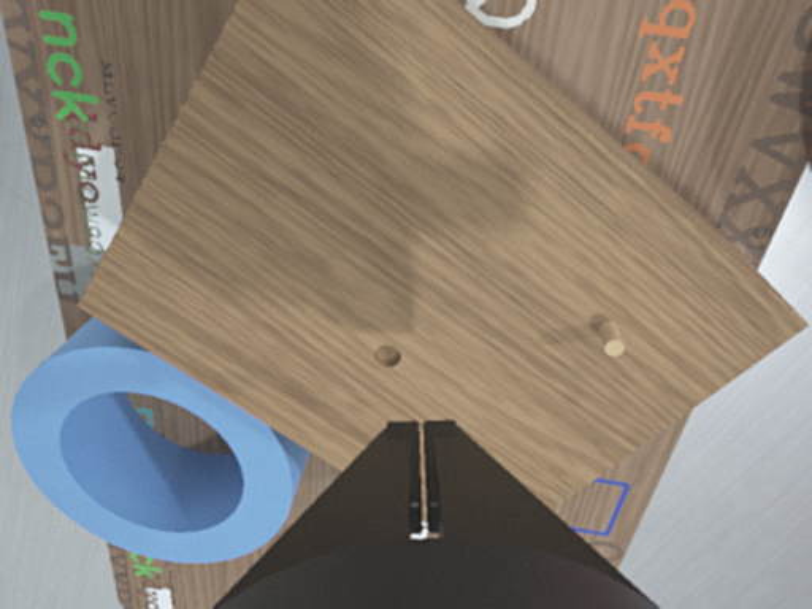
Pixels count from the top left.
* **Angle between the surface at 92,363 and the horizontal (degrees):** 0
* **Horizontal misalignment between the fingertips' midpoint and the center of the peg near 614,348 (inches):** 2
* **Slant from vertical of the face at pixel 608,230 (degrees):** 90
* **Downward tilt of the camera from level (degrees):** 60
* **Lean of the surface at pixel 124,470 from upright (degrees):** 0
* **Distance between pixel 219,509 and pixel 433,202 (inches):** 7
